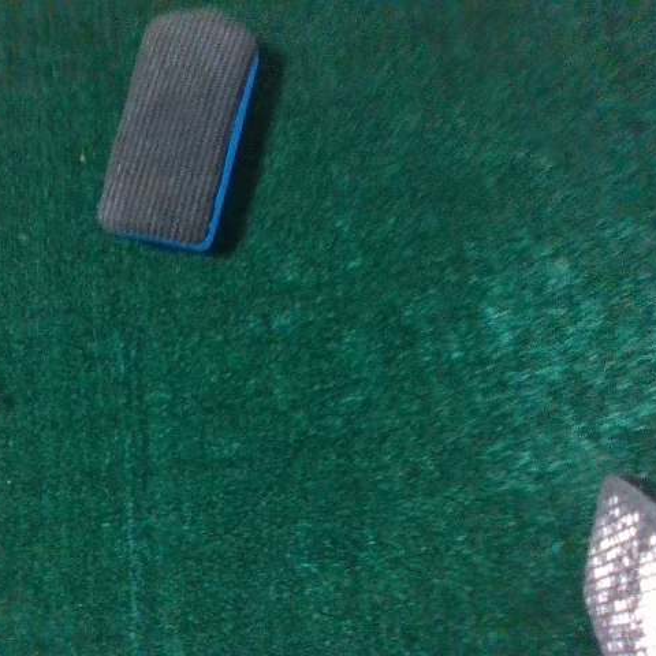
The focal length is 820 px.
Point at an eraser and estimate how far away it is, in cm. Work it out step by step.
Location: (196, 69)
Edges: (124, 112), (238, 140)
Apparent size = sqrt((238 - 124)^2 + (140 - 112)^2) = 117 px
Real size: about 5.6 cm
Depth = focal length * real size / apparent size = 820 * 5.6 / 117 = 39.2 cm
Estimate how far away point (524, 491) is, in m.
0.363
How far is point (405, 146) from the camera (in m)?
0.405
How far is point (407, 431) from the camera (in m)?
0.375
